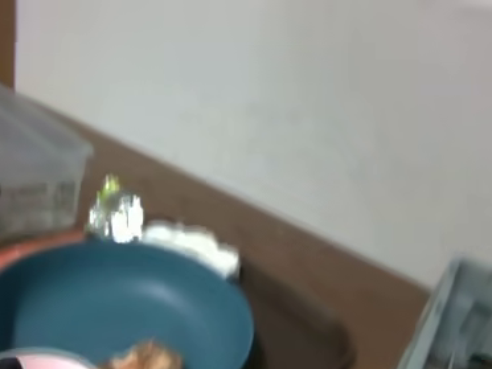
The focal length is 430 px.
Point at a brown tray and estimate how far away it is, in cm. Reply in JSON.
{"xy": [303, 352], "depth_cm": 40.8}
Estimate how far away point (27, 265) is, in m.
0.352
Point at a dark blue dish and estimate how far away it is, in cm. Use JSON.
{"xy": [91, 296], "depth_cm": 39.0}
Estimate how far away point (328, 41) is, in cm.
59.2
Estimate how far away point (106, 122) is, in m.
0.855
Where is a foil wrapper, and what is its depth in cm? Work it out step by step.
Location: (114, 218)
Edge pixels: (93, 204), (143, 216)
Span in pixels = sqrt((143 - 93)**2 + (216 - 204)**2) = 51 px
True span ~ 5.7 cm
Depth = focal length * true span / span in pixels = 430 * 5.7 / 51 = 48.1 cm
